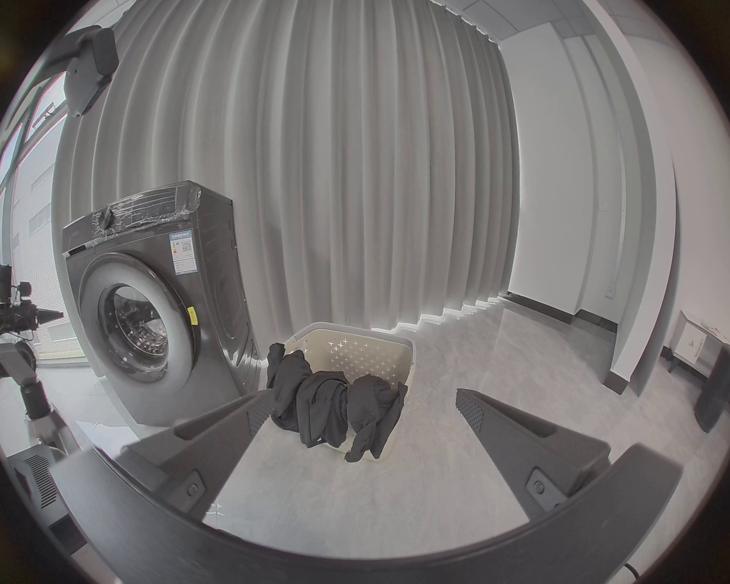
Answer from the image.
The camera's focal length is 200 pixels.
pixel (455, 130) camera distance: 41.6 in
distance from camera to the basket at (359, 358): 27.1 in
pixel (339, 193) or pixel (255, 204) in front: pixel (255, 204)
pixel (300, 313) depth value: 40.6 in
